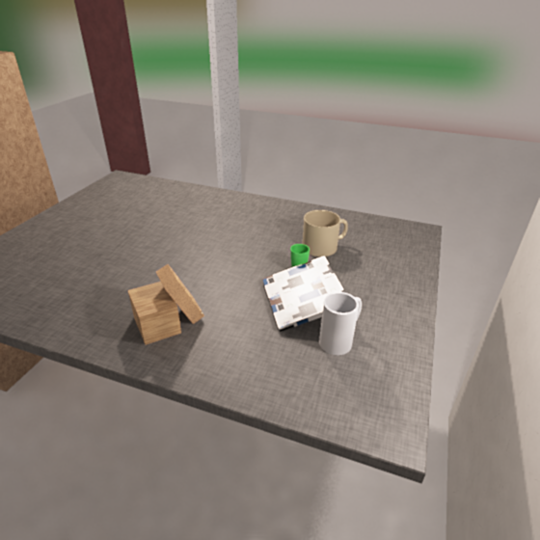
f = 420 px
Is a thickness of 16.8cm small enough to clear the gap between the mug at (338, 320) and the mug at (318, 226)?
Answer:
Yes.
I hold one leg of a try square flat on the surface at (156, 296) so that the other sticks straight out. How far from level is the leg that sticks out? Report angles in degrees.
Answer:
90 degrees.
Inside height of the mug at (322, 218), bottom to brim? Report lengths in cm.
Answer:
8.2cm.
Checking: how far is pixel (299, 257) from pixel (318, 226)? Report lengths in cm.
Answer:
20.0cm.
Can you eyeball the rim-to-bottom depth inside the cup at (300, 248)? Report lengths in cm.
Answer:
6.1cm.
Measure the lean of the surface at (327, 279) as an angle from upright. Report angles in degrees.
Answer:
73 degrees.
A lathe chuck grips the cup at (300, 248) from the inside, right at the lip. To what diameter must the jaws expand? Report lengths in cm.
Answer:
4.2cm.
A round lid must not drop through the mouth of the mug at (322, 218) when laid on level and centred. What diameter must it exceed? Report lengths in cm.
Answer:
9.2cm.
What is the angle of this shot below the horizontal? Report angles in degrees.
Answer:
35 degrees.
